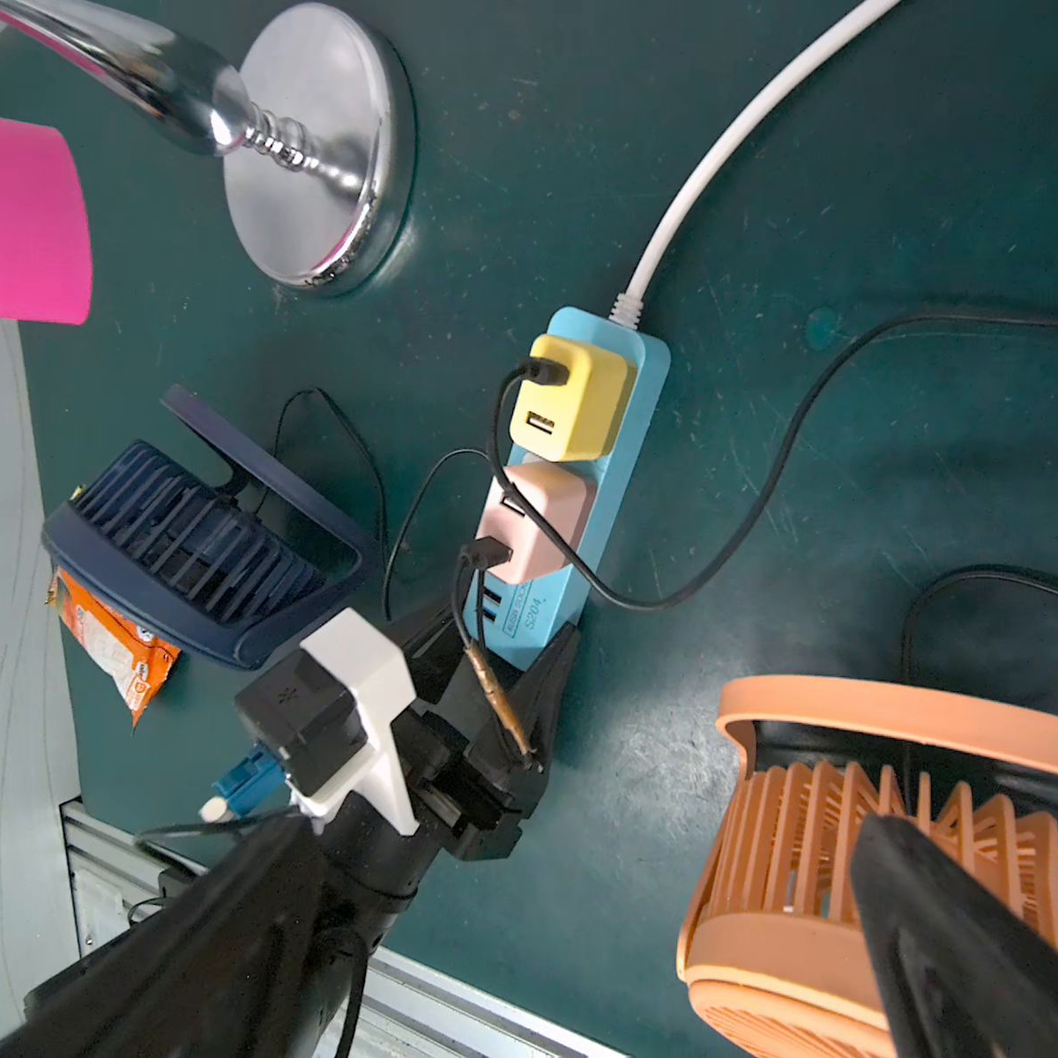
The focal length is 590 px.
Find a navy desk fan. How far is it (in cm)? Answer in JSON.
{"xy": [157, 538], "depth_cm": 30.4}
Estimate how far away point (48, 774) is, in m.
0.61
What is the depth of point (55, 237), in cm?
26.2
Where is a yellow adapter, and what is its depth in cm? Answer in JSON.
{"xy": [568, 416], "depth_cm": 23.4}
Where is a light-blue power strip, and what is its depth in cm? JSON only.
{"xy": [539, 607], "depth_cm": 28.7}
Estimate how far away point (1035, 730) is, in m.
0.14
